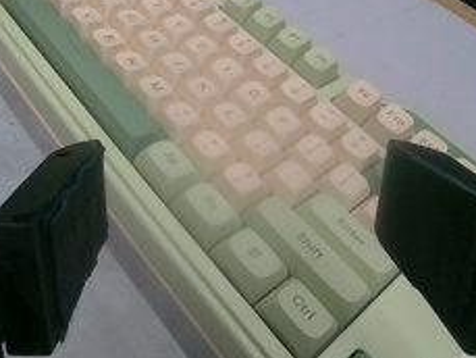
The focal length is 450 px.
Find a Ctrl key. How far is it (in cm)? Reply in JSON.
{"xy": [298, 319], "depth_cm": 14.0}
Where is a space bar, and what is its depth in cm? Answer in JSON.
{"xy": [115, 109], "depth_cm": 18.2}
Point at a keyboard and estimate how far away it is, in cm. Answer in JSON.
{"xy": [156, 63], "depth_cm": 21.0}
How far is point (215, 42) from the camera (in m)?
0.22
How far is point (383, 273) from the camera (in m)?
0.16
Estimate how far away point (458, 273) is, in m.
0.08
